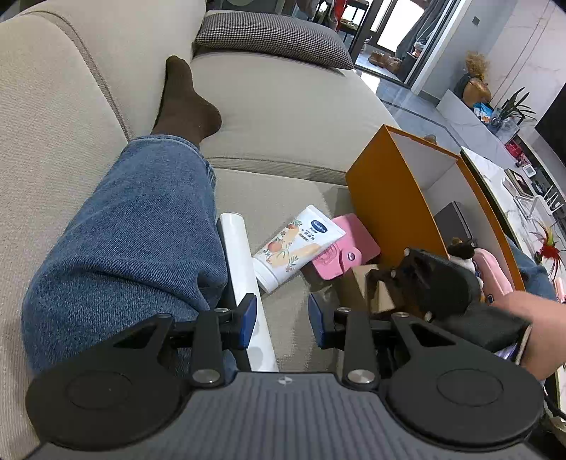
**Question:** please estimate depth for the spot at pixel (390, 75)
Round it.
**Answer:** Its depth is about 95 inches.

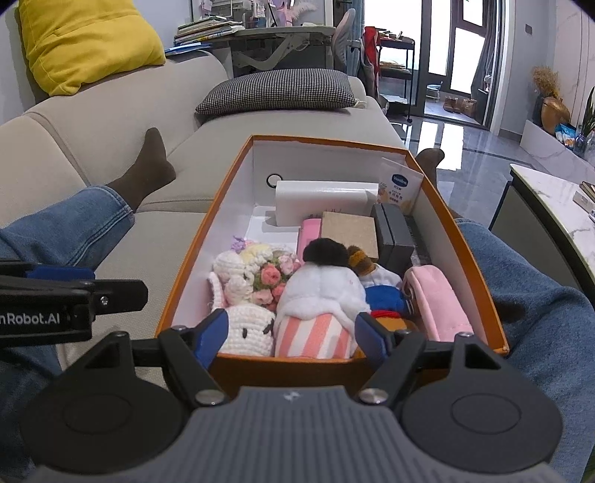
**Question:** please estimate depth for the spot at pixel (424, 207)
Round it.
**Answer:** Its depth is about 10 inches.

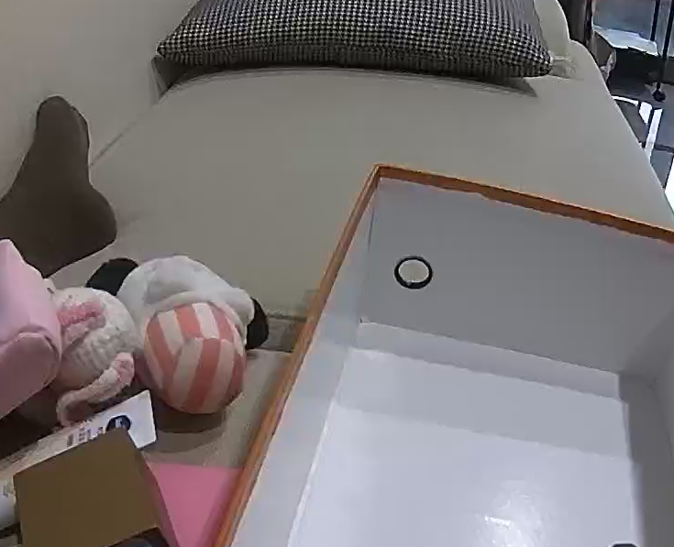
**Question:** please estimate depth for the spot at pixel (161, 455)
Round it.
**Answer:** Its depth is about 14 inches.

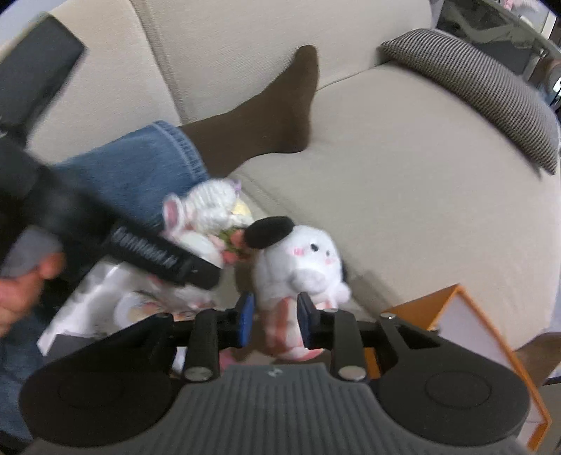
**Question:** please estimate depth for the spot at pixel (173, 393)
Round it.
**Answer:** Its depth is about 2 inches.

